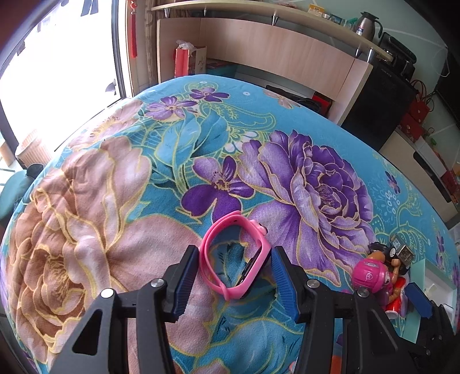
the pink smartwatch - width (centimeters) = 4.7
the pink smartwatch depth value (centimeters) = 13.8
the flowered cloth distance from lens (centimeters) = 18.2
